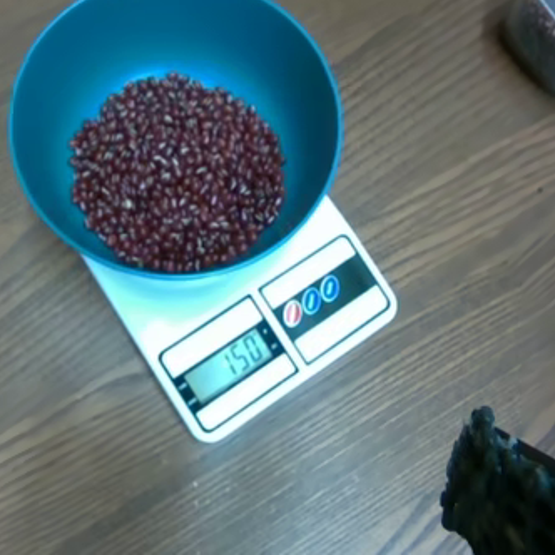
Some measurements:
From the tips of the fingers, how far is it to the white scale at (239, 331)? 235 millimeters
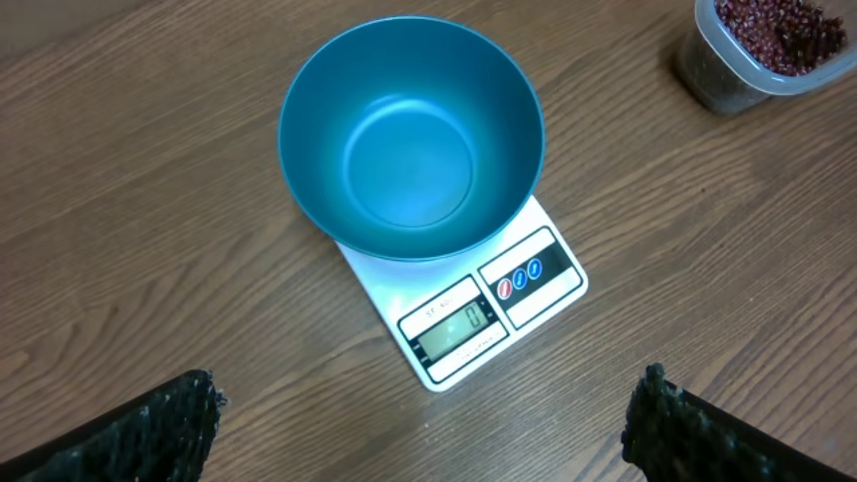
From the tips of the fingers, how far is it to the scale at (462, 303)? 236 millimeters
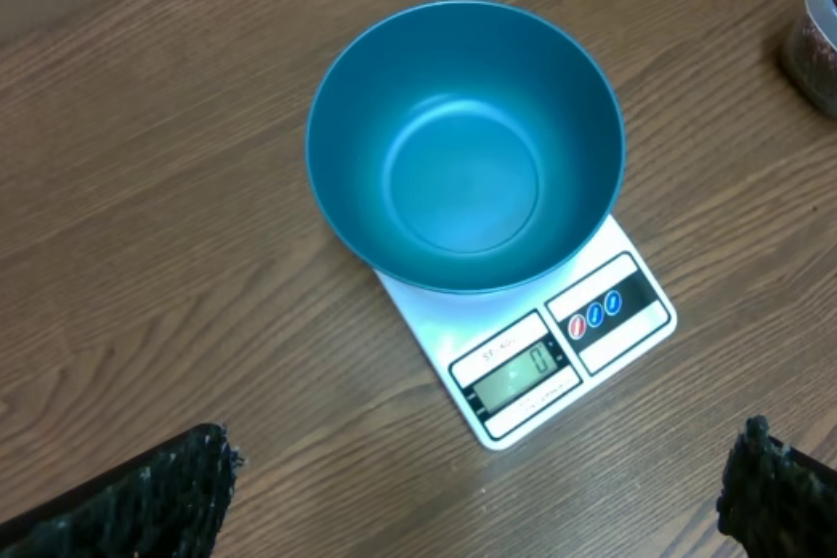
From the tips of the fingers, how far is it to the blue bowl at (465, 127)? 279 millimeters
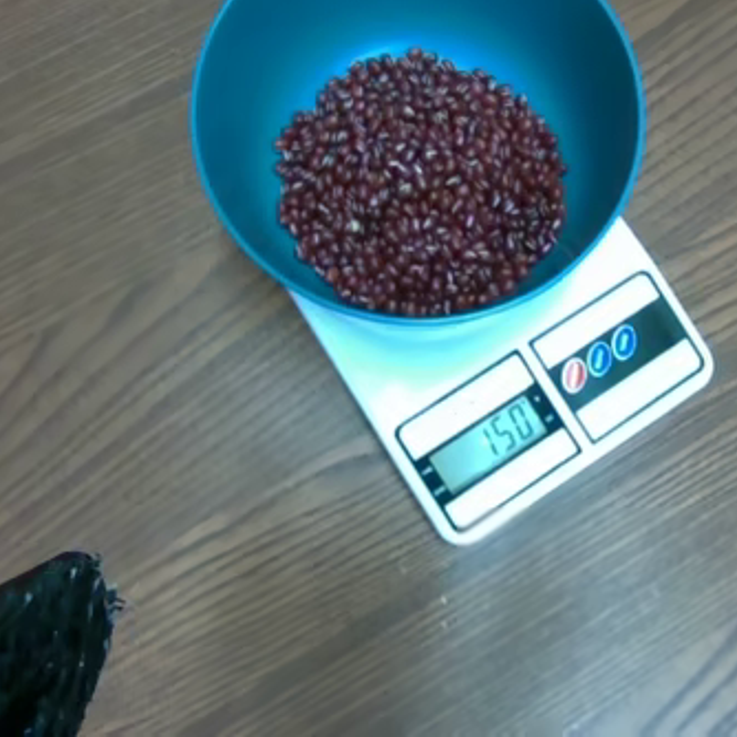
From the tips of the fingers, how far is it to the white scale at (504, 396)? 232 millimeters
